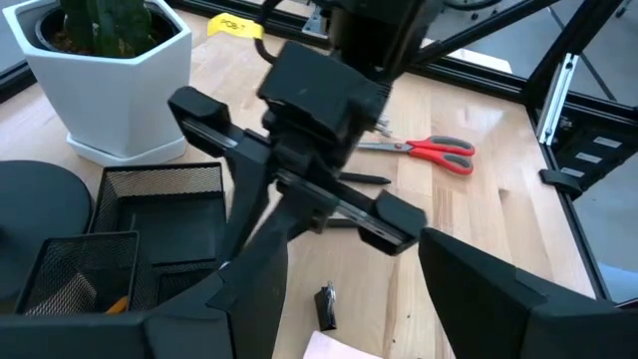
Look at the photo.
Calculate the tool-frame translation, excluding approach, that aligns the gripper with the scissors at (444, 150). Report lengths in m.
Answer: 0.161 m to the right / 0.056 m down
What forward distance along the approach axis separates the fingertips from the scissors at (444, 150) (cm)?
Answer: 34.7 cm
